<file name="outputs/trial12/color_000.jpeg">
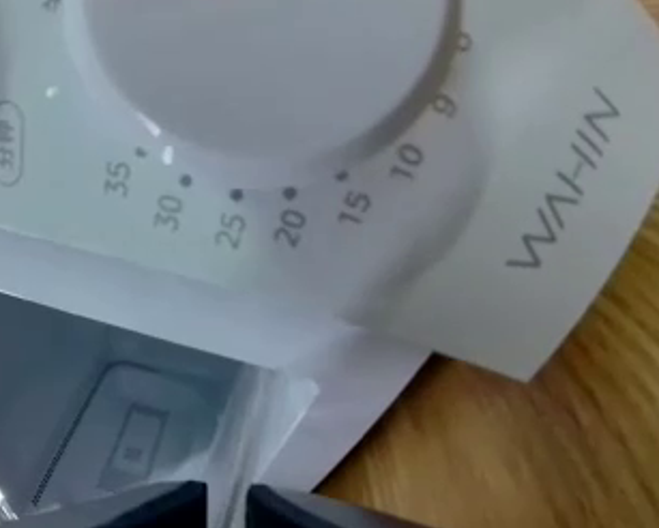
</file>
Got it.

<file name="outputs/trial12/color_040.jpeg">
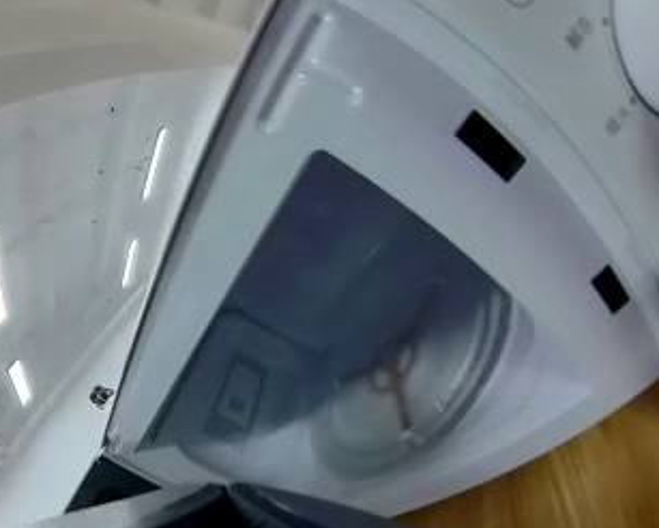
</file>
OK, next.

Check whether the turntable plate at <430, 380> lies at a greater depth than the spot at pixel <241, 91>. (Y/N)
Y

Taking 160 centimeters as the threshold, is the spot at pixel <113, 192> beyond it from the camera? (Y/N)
Y

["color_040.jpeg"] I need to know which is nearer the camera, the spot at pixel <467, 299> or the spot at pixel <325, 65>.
The spot at pixel <325, 65>

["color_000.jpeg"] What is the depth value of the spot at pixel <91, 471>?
~26 centimeters

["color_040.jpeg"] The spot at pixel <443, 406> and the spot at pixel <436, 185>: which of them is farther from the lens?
The spot at pixel <443, 406>

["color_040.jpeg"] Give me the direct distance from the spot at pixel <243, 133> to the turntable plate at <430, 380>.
~26 centimeters

